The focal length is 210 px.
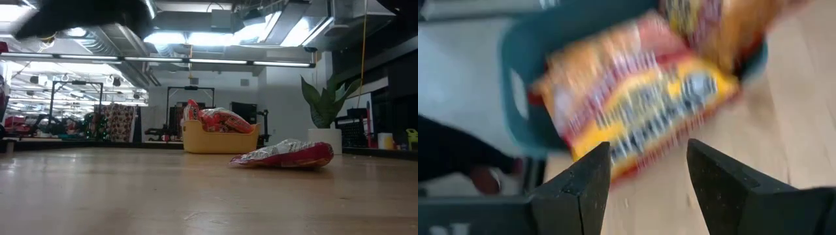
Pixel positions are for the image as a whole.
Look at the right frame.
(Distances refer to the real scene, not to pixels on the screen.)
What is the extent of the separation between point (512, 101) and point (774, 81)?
0.26 m

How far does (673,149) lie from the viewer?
20.8 cm

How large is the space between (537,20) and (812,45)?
11.49 inches

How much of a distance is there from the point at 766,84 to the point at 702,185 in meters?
0.19

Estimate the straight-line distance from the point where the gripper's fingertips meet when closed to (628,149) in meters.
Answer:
0.04

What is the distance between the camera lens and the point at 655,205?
0.19 metres

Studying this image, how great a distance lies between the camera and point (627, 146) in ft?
0.48

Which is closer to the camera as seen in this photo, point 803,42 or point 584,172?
point 584,172

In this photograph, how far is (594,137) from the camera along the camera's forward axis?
0.496 feet

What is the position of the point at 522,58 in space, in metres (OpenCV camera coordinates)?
(-0.104, -0.059, 0.208)

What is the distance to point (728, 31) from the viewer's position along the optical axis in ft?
0.47

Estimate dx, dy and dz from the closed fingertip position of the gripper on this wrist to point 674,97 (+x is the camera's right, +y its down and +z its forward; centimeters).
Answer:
(2.4, -3.4, 4.5)

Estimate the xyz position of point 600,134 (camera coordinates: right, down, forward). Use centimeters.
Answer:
(-1.9, 1.2, 15.1)

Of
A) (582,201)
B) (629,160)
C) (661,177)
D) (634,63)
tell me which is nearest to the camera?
(582,201)

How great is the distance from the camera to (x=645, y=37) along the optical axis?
7.10 inches

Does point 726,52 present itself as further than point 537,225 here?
Yes

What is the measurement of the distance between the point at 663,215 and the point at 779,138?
0.13 m

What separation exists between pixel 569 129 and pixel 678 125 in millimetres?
79

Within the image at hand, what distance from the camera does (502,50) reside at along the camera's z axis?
0.19m

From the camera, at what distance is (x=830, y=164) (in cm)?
18.5

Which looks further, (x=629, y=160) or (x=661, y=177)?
(x=661, y=177)

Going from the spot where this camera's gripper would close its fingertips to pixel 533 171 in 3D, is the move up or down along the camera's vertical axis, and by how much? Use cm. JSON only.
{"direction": "down", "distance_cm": 3.6}

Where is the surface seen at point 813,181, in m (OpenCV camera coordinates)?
(0.163, 0.056, 0.182)

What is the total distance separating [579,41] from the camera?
0.24 meters

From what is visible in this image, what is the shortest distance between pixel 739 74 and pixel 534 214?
177mm

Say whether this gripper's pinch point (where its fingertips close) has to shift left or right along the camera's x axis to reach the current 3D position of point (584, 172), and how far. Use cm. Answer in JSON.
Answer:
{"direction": "left", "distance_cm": 2.5}

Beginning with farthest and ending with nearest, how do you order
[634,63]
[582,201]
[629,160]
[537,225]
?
[634,63]
[629,160]
[582,201]
[537,225]
